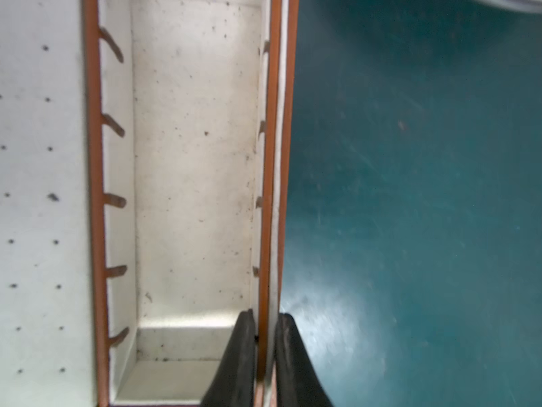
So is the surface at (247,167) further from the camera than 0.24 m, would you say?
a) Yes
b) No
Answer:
b) No
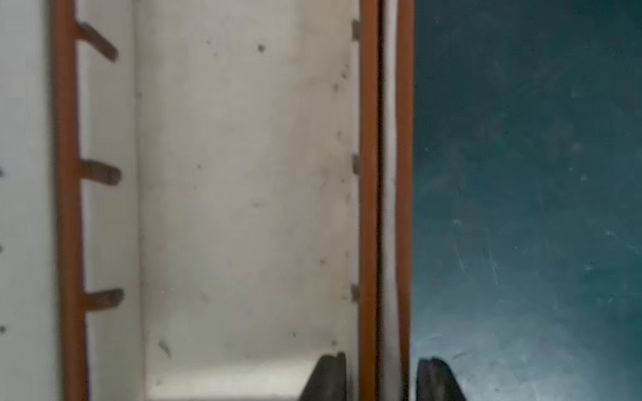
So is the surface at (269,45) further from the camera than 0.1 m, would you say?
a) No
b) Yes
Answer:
b) Yes
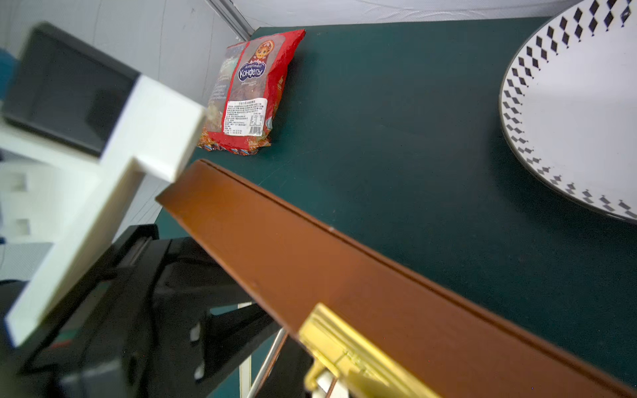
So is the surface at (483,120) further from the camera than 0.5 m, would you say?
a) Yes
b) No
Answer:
b) No
